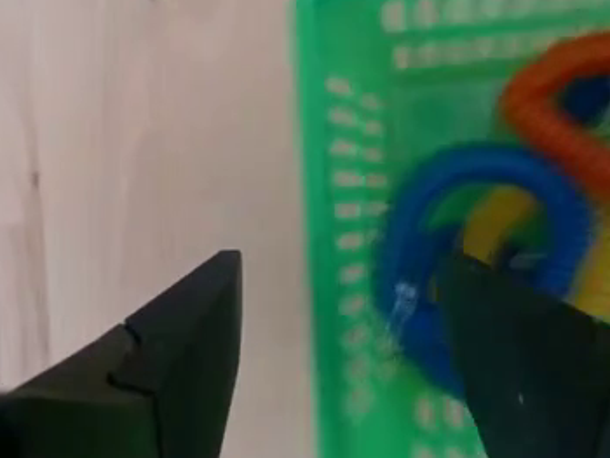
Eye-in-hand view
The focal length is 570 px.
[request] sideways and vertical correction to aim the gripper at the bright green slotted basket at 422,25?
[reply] right: 2.4 centimeters; up: 4.1 centimeters
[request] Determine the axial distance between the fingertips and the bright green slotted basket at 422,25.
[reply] ~6.2 centimeters
